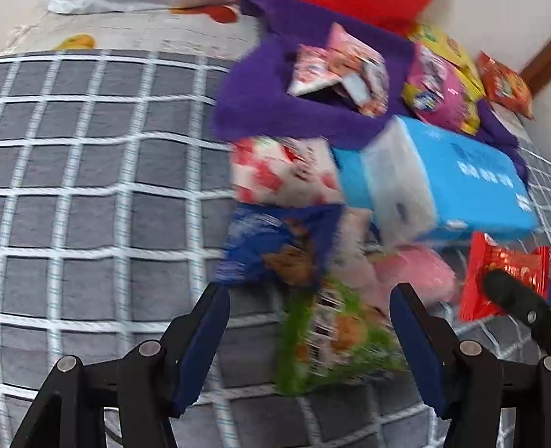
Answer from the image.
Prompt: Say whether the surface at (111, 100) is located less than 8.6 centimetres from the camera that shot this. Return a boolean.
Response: false

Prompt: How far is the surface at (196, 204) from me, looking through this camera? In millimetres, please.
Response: Somewhere near 180 millimetres.

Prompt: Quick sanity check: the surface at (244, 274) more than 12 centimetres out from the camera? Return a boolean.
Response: true

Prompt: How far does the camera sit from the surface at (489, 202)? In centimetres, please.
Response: It's 18.3 centimetres away.

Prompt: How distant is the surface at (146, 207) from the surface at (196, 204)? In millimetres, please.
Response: It comes to 31 millimetres.

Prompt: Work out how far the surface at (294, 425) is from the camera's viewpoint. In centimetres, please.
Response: Somewhere near 13.3 centimetres.

